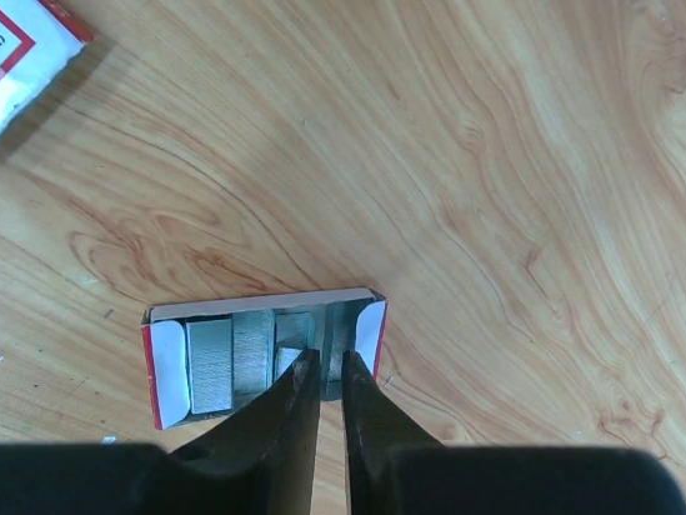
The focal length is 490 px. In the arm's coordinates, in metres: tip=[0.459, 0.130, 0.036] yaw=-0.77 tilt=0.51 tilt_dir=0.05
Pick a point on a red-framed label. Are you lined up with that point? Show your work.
Red-framed label: at (0, 24)
Going straight down, the gripper lands at: (320, 344)
Error right in the picture: about -0.061 m
Error up in the picture: about 0.090 m
Picture right, in the arm's axes = (cos(yaw), sin(yaw)) = (cos(-0.77), sin(-0.77)) = (0.718, -0.696)
Picture up, in the arm's axes = (-sin(yaw), cos(yaw)) = (0.696, 0.718)
Move = error right * picture right + error up * picture up = -0.061 * (0.718, -0.696) + 0.090 * (0.696, 0.718) = (0.019, 0.107) m
New position = tip + move = (0.459, 0.130) + (0.019, 0.107) = (0.478, 0.237) m
Distance to move = sqrt(0.019^2 + 0.107^2) = 0.109 m
Lined up (within 0.02 m)? 0.109 >= 0.02, so no
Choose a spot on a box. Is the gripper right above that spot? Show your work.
Box: at (214, 353)
Going straight down, the gripper lands at: (320, 344)
Error right in the picture: about -0.032 m
Error up in the picture: about 0.005 m
Picture right, in the arm's axes = (cos(yaw), sin(yaw)) = (cos(-0.77), sin(-0.77)) = (0.718, -0.696)
Picture up, in the arm's axes = (-sin(yaw), cos(yaw)) = (0.696, 0.718)
Move = error right * picture right + error up * picture up = -0.032 * (0.718, -0.696) + 0.005 * (0.696, 0.718) = (-0.019, 0.026) m
New position = tip + move = (0.459, 0.130) + (-0.019, 0.026) = (0.440, 0.156) m
Distance to move = sqrt((-0.019)^2 + 0.026^2) = 0.032 m
Lined up (within 0.02 m)? 0.032 >= 0.02, so no
